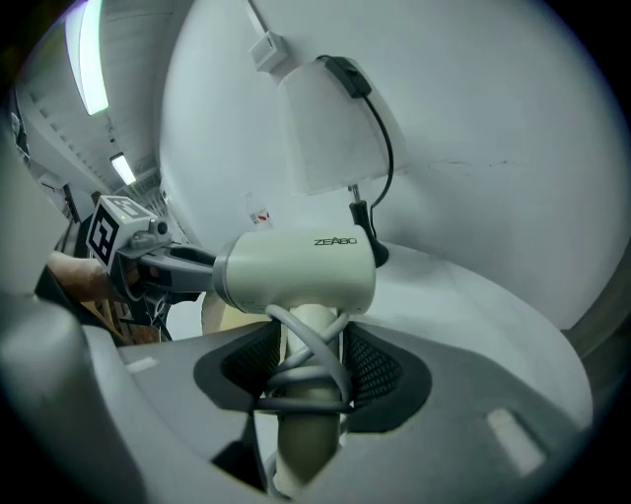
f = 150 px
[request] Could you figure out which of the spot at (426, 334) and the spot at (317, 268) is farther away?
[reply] The spot at (426, 334).
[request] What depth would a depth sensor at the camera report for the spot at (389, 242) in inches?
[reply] Roughly 15.4 inches.
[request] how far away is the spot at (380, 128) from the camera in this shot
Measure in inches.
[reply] Roughly 5.3 inches.
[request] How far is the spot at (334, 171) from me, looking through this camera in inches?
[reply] Roughly 6.4 inches.
